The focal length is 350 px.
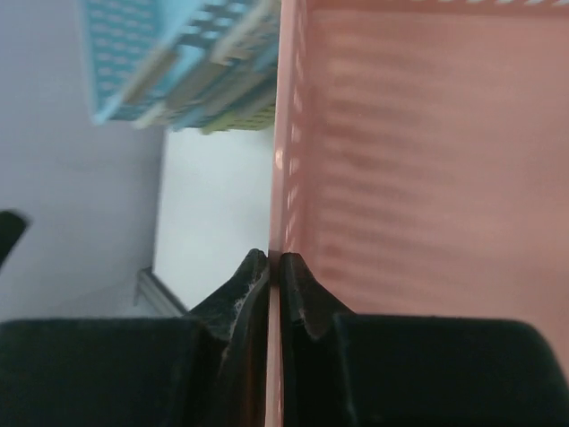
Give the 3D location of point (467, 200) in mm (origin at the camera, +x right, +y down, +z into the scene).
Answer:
(100, -7, 193)

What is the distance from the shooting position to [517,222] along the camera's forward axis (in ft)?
0.626

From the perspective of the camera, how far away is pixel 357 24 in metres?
0.190

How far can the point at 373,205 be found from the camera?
0.198m

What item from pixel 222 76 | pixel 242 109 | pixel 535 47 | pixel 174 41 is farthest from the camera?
pixel 242 109

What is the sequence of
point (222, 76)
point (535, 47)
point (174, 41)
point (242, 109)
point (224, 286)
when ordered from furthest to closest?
point (242, 109) > point (222, 76) > point (174, 41) > point (535, 47) > point (224, 286)

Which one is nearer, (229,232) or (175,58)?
(175,58)

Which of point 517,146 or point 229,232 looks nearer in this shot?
point 517,146

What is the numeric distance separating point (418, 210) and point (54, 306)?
708 mm

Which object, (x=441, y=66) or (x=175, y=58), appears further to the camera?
(x=175, y=58)

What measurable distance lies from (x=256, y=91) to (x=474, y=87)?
6.99 inches

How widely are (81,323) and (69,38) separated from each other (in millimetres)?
648

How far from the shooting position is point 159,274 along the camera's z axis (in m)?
0.642

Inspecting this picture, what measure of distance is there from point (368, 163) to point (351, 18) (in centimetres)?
7.8

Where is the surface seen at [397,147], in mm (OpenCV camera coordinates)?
(62, -35, 194)

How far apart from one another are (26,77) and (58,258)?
1.011ft

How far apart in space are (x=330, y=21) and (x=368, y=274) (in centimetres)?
14.0

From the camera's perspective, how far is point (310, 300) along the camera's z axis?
90 mm

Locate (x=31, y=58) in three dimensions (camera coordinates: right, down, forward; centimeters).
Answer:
(-36.7, -22.5, 51.3)

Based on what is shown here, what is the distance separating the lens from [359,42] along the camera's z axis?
19.1cm

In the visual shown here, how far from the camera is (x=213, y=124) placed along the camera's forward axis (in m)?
0.352

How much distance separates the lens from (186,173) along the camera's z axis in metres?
0.529

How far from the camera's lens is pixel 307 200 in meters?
0.200
